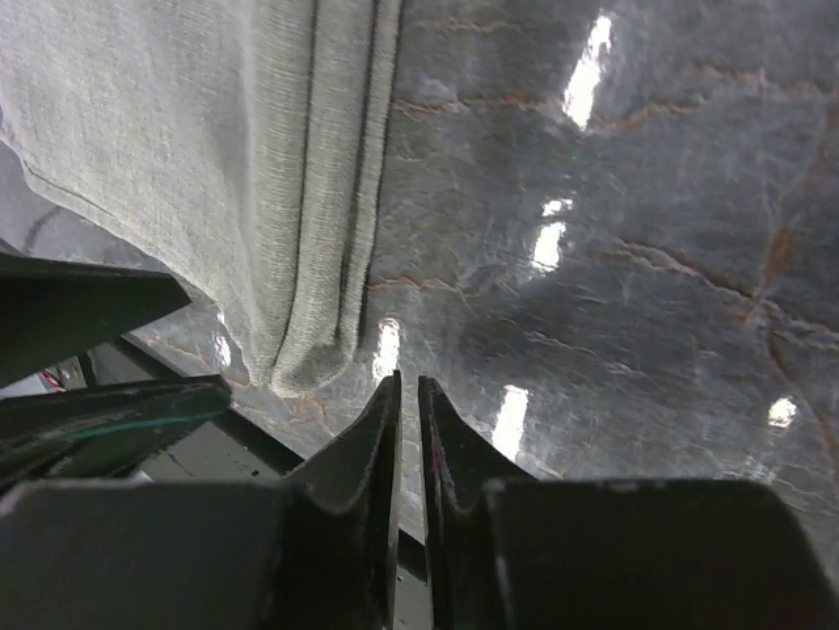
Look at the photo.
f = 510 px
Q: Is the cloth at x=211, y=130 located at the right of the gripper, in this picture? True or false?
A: False.
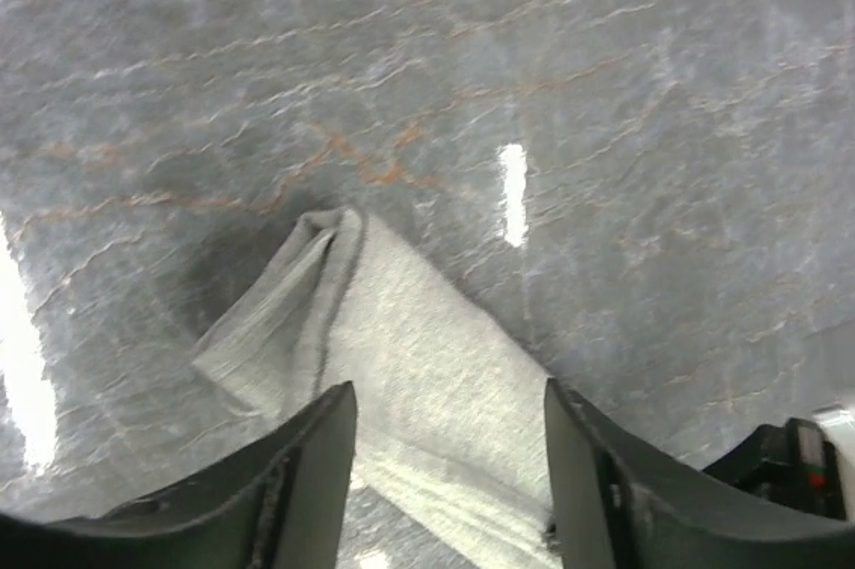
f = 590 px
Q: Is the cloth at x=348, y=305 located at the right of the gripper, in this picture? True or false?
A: False.
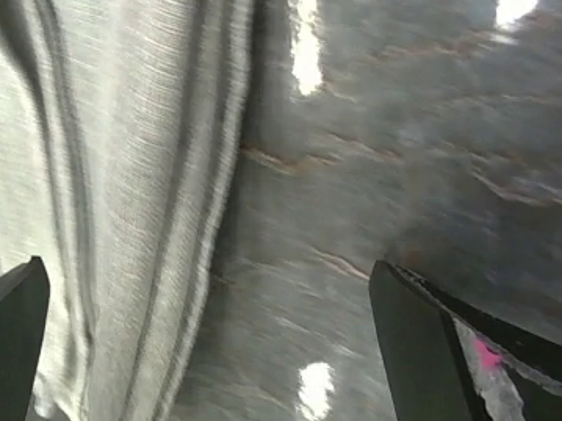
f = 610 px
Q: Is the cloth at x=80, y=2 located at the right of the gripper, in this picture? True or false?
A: False.
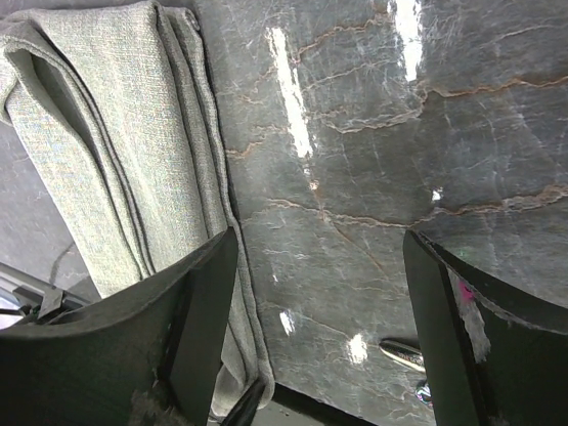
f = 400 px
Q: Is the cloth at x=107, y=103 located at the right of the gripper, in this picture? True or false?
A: False.
